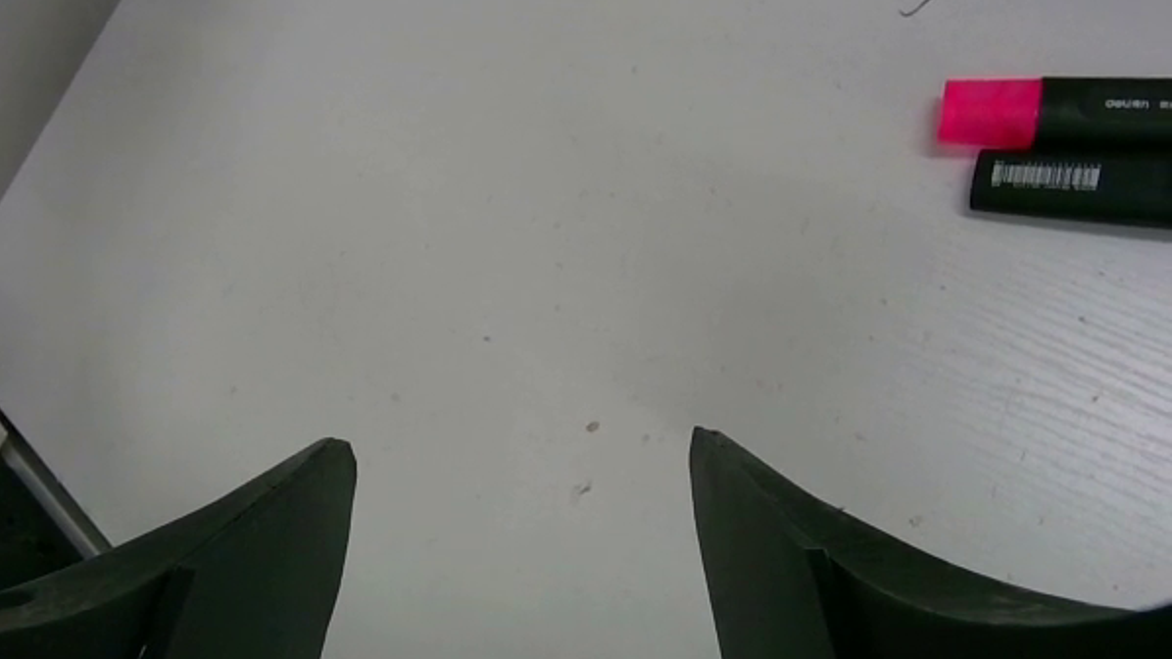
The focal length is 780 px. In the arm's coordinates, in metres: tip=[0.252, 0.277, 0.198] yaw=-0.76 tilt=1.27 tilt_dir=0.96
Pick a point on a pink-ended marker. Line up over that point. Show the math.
Pink-ended marker: at (1051, 110)
Going straight down, the gripper lands at: (730, 542)
Gap right in the image ≈ 0.132 m
Gap up in the image ≈ 0.137 m
Image right, in the arm's axes = (cos(yaw), sin(yaw)) = (cos(-0.76), sin(-0.76)) = (0.725, -0.689)
Image up, in the arm's axes = (-sin(yaw), cos(yaw)) = (0.689, 0.725)
Move = gap right · image right + gap up · image up = 0.132 · (0.725, -0.689) + 0.137 · (0.689, 0.725) = (0.190, 0.008) m
Goal = tip + move = (0.252, 0.277) + (0.190, 0.008) = (0.442, 0.285) m
Distance to move = √(0.190² + 0.008²) = 0.190 m
Lined up already (within 0.02 m)? 0.190 ≥ 0.02, so no
